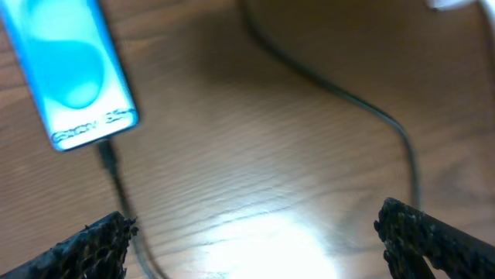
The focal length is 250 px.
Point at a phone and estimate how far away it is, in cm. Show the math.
Position in the image: (57, 30)
Endpoints: (26, 78), (113, 46)
Apparent size = √((113 − 26)² + (78 − 46)²) = 93 px
True size ≈ 7.3 cm
Depth = focal length × true size ÷ apparent size = 250 × 7.3 ÷ 93 = 19.6 cm
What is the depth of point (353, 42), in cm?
19.5
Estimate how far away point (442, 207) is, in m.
0.199
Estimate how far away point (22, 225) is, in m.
0.218
